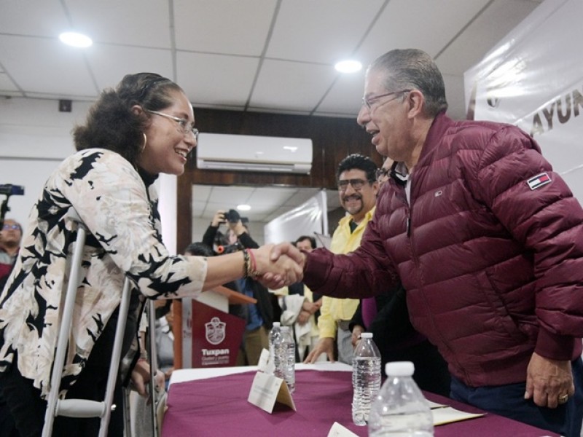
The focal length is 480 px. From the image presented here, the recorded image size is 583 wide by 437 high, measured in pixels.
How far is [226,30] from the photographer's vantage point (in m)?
3.09

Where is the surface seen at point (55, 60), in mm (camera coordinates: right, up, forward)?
(-1707, 1148, 3441)

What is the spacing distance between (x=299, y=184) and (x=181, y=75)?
1.54 m

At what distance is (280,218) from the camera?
568cm

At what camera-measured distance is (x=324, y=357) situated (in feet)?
10.5

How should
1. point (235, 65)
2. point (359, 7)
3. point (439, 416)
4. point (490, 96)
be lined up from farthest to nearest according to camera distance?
point (235, 65), point (359, 7), point (490, 96), point (439, 416)

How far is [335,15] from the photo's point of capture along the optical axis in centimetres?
292

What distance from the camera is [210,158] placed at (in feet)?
14.2

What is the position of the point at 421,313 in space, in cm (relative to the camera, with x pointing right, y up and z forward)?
(34, -25, 125)

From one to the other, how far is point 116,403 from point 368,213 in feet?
5.18

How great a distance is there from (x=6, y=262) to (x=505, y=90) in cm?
335

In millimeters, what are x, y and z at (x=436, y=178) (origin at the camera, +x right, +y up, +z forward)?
(367, 102, 1199)

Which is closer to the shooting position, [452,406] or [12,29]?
[452,406]

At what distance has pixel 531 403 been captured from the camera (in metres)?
1.03

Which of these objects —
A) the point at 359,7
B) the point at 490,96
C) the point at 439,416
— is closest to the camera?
the point at 439,416

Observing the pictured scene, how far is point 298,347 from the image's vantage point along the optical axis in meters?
3.77

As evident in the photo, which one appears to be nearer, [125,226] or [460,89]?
[125,226]

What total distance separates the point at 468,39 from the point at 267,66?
1.43 meters

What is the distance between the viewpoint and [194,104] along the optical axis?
14.2 feet

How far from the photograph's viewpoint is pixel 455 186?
1.15 metres

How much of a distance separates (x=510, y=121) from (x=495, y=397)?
154 centimetres

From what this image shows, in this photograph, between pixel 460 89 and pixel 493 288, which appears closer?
pixel 493 288

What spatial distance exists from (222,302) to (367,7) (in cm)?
199
